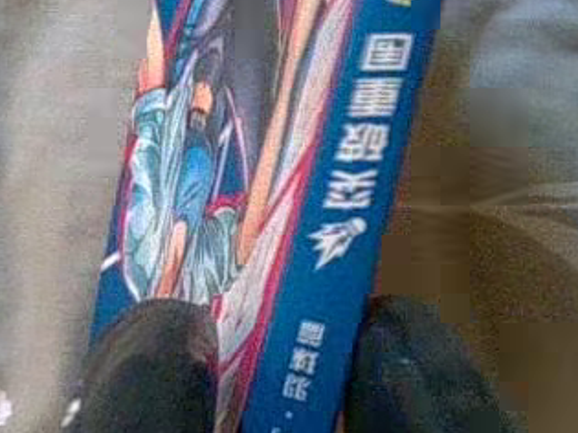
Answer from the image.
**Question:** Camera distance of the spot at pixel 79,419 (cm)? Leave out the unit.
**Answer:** 6.7

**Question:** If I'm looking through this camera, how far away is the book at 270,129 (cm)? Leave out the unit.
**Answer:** 11.3

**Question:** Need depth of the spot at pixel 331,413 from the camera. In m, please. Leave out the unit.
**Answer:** 0.083

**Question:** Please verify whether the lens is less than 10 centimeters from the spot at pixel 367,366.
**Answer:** yes

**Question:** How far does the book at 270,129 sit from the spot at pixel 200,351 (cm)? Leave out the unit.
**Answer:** 4.5

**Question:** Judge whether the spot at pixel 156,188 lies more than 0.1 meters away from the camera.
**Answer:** yes

